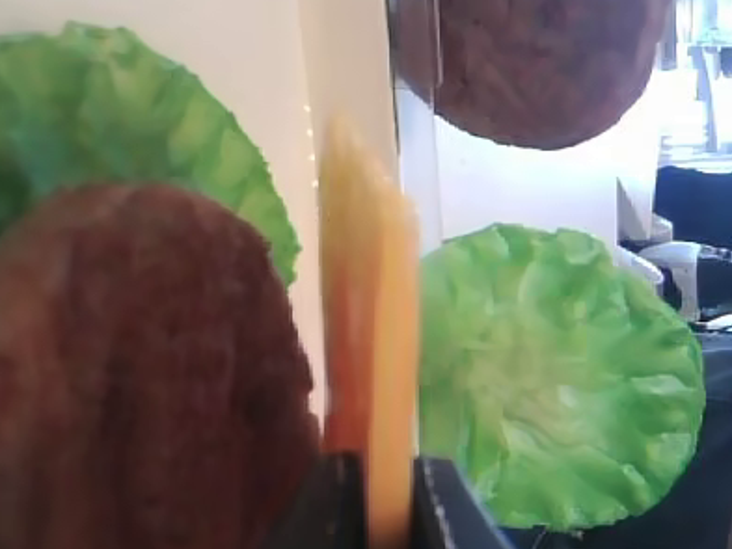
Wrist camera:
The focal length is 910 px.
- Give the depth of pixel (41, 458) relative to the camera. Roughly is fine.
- roughly 5 in
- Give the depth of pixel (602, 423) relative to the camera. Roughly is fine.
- roughly 13 in
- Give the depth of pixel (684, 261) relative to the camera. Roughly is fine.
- roughly 52 in
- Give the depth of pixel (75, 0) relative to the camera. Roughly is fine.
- roughly 7 in
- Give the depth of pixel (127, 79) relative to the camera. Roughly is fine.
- roughly 7 in
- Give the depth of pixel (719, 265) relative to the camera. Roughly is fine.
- roughly 52 in
